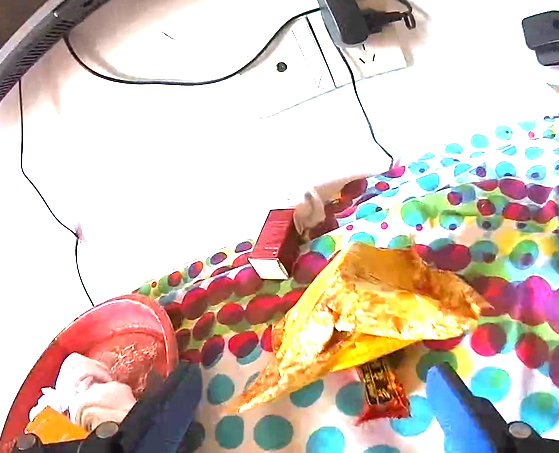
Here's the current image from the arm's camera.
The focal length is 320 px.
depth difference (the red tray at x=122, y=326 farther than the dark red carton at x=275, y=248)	62mm
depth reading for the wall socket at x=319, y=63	294mm
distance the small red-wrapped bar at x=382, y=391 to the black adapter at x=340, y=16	285mm
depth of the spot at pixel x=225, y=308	277mm
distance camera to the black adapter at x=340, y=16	234mm
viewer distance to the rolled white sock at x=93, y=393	190mm
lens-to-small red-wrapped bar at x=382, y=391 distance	143mm
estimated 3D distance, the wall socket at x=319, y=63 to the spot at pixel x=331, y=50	20mm
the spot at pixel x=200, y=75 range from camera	293mm
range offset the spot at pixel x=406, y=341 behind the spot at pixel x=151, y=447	84mm
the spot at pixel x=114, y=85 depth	283mm
